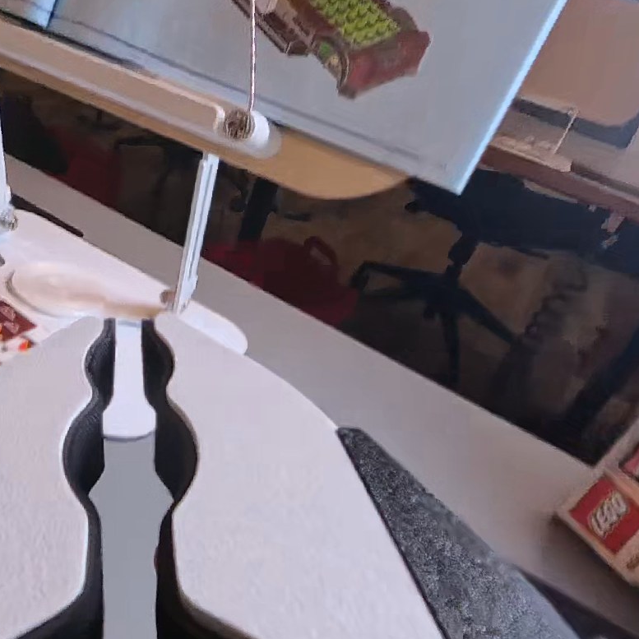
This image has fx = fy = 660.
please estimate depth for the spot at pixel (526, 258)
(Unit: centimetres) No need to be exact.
363
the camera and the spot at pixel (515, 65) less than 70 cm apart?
yes
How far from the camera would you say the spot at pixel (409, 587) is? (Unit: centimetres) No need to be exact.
8
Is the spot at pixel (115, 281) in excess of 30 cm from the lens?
yes
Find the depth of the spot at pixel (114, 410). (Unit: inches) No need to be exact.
13
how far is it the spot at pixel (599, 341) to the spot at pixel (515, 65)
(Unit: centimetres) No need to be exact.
240
